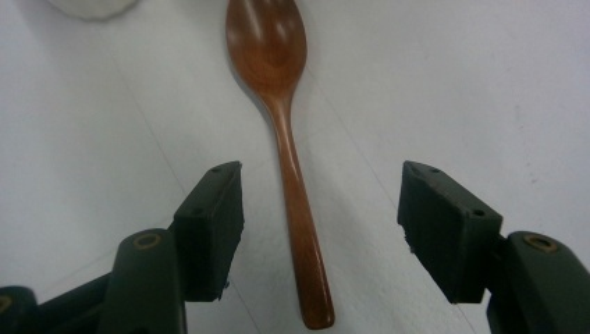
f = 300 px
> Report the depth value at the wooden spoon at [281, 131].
6 in
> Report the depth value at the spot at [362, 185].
6 in
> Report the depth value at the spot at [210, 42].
7 in
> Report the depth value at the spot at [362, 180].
6 in
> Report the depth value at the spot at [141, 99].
7 in
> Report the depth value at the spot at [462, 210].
3 in
